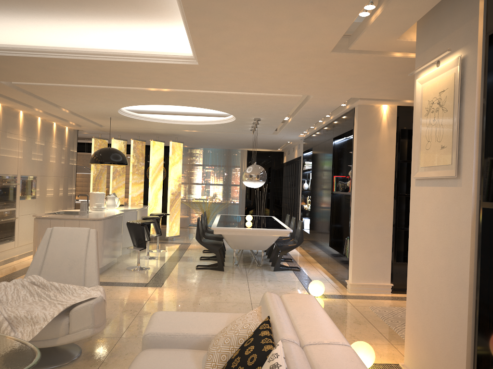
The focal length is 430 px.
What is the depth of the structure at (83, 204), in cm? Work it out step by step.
Endpoints: (82, 194), (84, 214)
True size: about 32.7 cm
Size in the image = sqrt((84 - 82)^2 + (214 - 194)^2) = 20 px
Depth = focal length * true size / size in the image = 430 * 32.7 / 20 = 703.1 cm
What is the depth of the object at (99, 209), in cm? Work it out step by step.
Endpoints: (91, 209), (106, 209)
True size: about 27.1 cm
Size in the image = 106 - 91 = 15 px
Depth = focal length * true size / size in the image = 430 * 27.1 / 15 = 776.9 cm
